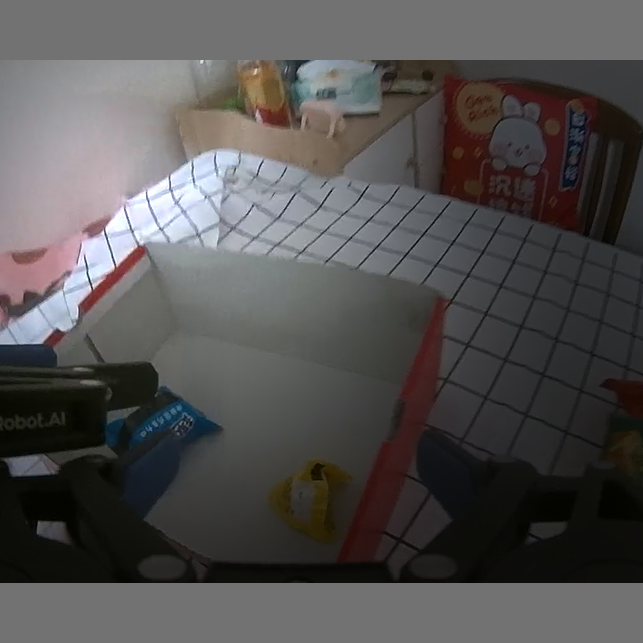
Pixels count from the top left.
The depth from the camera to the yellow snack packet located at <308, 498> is 28.0cm.
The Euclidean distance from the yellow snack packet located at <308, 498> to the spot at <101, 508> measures 23.0cm.
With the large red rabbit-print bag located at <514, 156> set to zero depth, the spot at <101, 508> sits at -82.4cm.
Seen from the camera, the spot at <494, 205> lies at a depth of 96.8cm.
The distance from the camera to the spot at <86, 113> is 61.8cm.
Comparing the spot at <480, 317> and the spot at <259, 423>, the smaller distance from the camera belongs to the spot at <259, 423>.
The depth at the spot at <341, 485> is 31.7cm.
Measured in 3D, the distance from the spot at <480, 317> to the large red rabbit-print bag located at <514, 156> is 64.2cm.
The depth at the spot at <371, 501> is 21.8cm.
